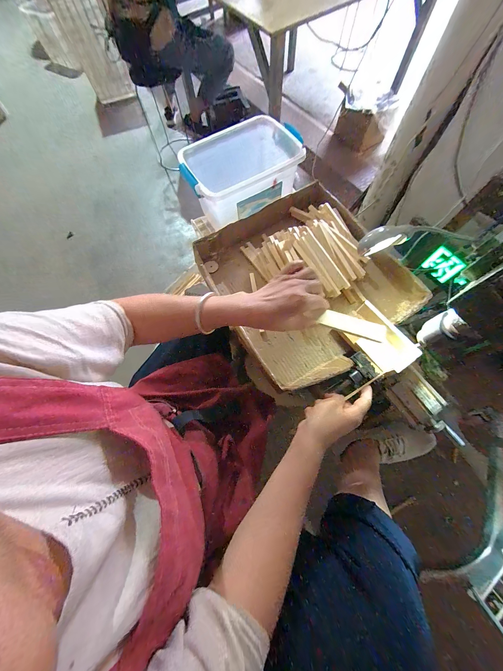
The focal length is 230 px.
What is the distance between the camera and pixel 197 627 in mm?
216

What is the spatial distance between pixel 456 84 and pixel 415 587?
3.364ft

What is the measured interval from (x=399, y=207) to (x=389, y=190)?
8.1cm

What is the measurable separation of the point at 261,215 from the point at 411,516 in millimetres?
1203

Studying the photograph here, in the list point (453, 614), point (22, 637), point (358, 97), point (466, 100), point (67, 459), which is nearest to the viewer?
point (22, 637)

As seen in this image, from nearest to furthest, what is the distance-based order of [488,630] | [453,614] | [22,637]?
[22,637] → [488,630] → [453,614]

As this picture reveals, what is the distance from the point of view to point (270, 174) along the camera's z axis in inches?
20.06

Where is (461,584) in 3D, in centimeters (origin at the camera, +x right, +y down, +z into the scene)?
(48.0, 57.0, 52.2)

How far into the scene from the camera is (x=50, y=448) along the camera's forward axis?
19.1cm

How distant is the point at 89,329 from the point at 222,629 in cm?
35.4

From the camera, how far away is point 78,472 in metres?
0.200

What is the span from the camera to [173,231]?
149.8 centimetres

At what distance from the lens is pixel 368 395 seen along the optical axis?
399 millimetres

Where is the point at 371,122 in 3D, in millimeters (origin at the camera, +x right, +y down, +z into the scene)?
(776, -1381, 1480)

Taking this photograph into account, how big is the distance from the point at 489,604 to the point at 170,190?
86.79 inches

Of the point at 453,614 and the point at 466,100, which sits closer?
the point at 453,614

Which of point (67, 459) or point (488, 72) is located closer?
point (67, 459)

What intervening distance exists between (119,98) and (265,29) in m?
1.589

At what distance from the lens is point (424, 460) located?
3.253 feet

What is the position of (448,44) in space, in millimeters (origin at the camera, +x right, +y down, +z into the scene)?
(458, -673, 529)

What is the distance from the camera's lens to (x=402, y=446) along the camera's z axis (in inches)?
23.48

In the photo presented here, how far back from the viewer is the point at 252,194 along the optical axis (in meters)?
0.539
